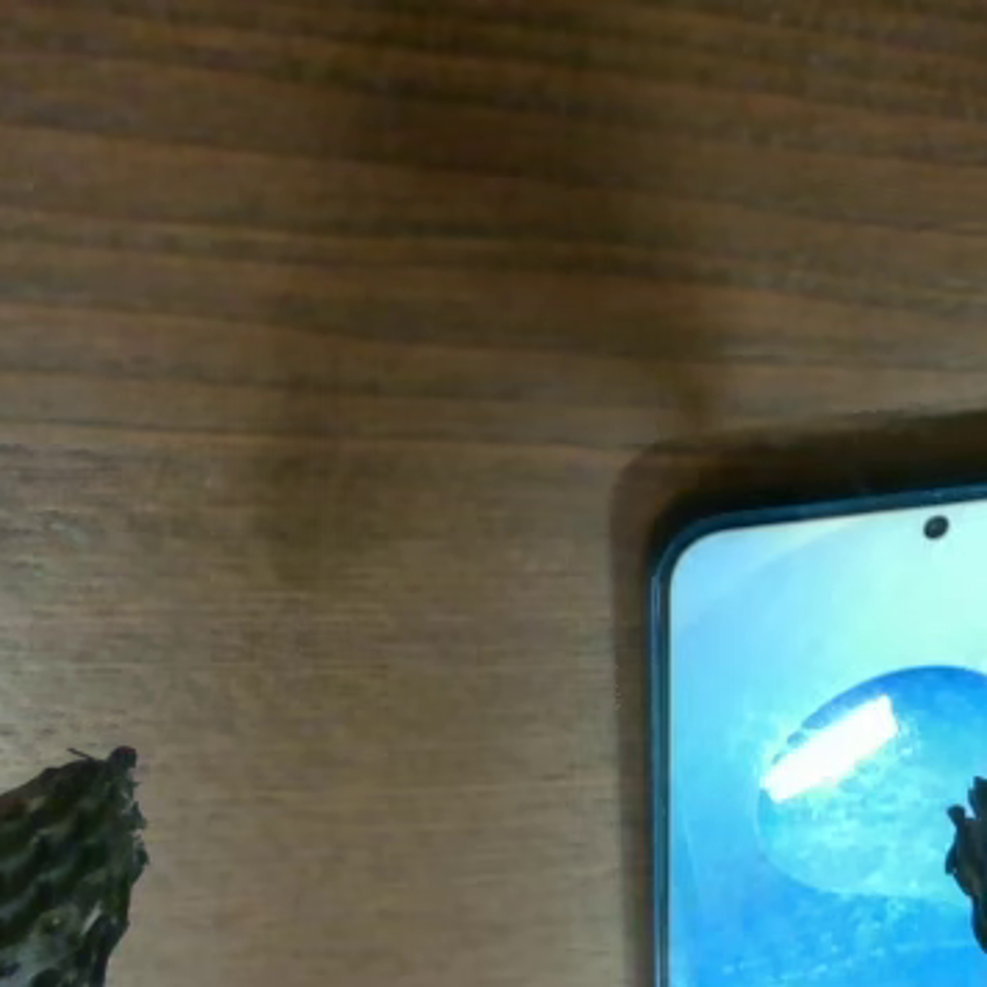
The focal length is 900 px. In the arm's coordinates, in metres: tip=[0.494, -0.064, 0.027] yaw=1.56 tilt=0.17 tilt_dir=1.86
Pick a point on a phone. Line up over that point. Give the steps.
Phone: at (907, 636)
Spot straight below the gripper: (520, 648)
Gap right in the image ≈ 0.052 m
Gap up in the image ≈ 0.004 m
Image right, in the arm's axes = (cos(yaw), sin(yaw)) = (cos(1.56), sin(1.56)) = (0.011, 1.000)
Image up, in the arm's axes = (-sin(yaw), cos(yaw)) = (-1.000, 0.011)
Move = gap right × image right + gap up × image up = 0.052 × (0.011, 1.000) + 0.004 × (-1.000, 0.011) = (-0.003, 0.052) m
Target = tip + move = (0.494, -0.064) + (-0.003, 0.052) = (0.491, -0.012) m
Length of the move = √((-0.003)² + 0.052²) = 0.052 m
Already lined up (within 0.02 m)? 0.052 ≥ 0.02, so no
